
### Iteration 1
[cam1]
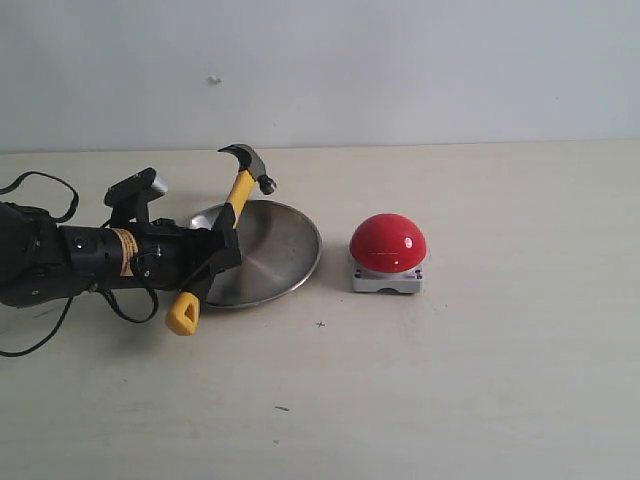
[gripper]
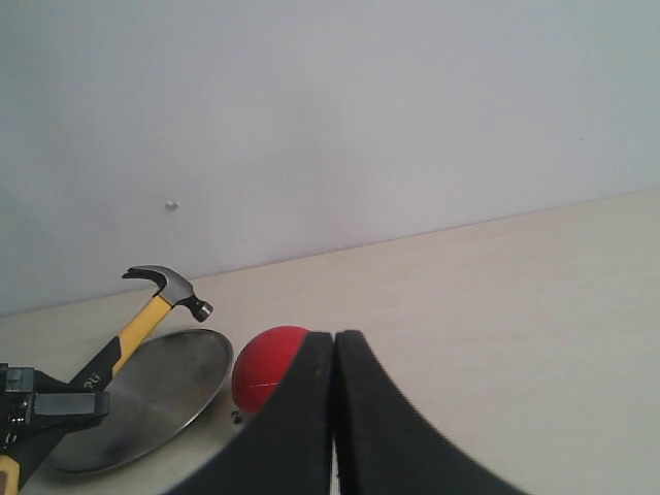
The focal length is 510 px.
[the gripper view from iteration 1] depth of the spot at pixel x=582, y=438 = 341 mm.

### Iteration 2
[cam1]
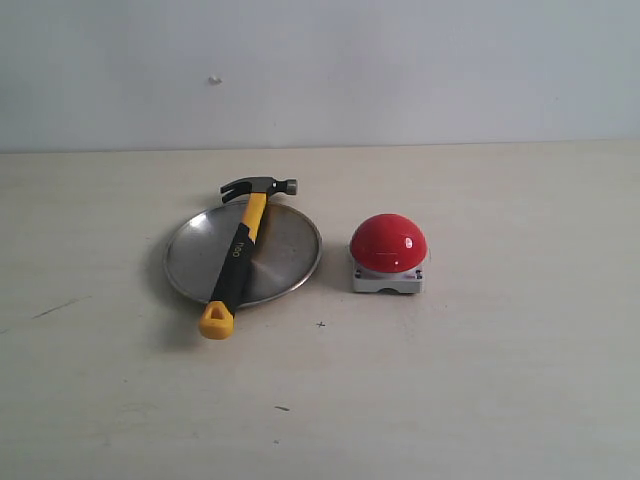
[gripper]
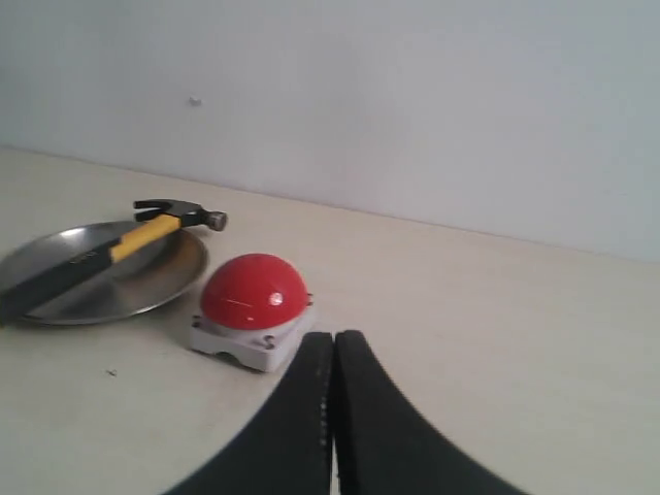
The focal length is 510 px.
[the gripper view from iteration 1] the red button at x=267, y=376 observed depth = 401 mm.
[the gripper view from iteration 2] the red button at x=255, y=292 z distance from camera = 401 mm.
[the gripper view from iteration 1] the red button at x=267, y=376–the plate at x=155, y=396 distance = 208 mm.
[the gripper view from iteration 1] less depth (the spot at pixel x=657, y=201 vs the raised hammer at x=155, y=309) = The raised hammer at x=155, y=309.
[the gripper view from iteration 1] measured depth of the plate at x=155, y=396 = 545 mm.
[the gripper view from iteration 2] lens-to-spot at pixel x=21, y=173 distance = 785 mm.
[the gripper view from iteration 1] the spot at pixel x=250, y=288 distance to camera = 714 mm.
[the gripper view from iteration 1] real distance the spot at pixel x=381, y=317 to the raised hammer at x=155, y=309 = 229 mm.
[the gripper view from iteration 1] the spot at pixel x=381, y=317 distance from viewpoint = 544 mm.
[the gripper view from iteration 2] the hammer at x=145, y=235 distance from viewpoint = 516 mm.
